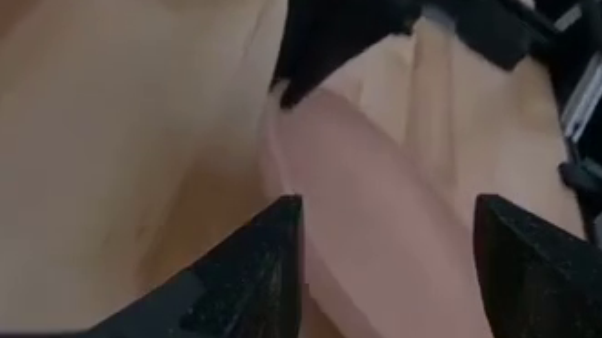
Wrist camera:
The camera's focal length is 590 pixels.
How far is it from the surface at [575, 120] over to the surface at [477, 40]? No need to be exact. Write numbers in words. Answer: thirty-nine centimetres
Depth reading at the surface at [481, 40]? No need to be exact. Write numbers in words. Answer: twenty-five centimetres
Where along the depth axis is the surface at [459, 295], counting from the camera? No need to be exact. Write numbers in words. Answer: thirty-five centimetres
